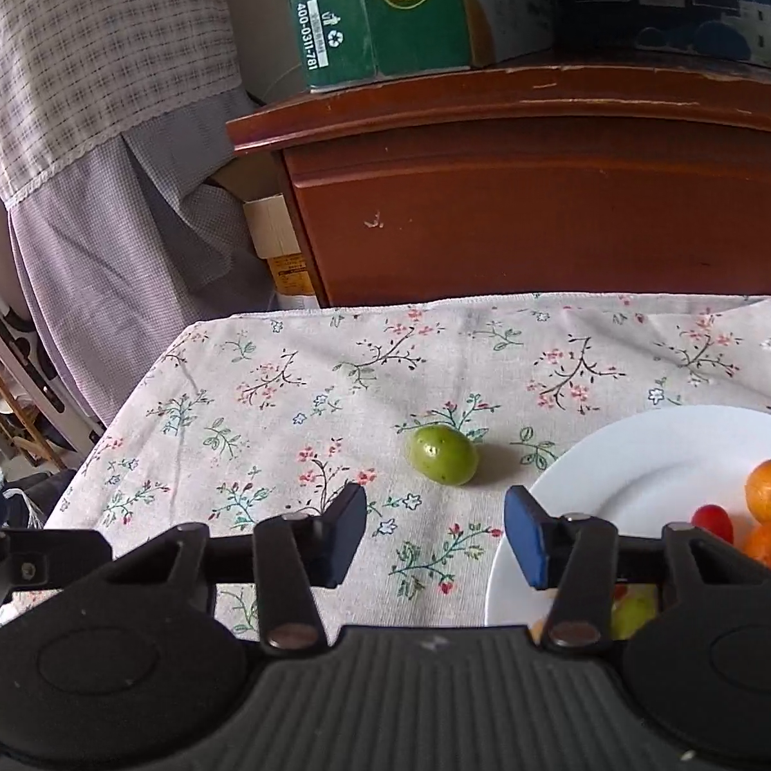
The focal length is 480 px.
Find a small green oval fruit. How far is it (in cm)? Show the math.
Position in the image: (443, 454)
Edges: (406, 440), (476, 468)
Span in the image = √((476 - 406)² + (468 - 440)²) = 75 px
Physical span ≈ 3.8 cm
Distance from the camera = focal length × physical span / span in the image = 480 × 3.8 / 75 = 24.3 cm
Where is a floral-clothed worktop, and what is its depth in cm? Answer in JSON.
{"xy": [286, 394], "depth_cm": 31.0}
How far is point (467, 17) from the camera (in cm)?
20.4
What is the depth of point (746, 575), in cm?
6.3
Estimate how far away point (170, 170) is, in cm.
42.8
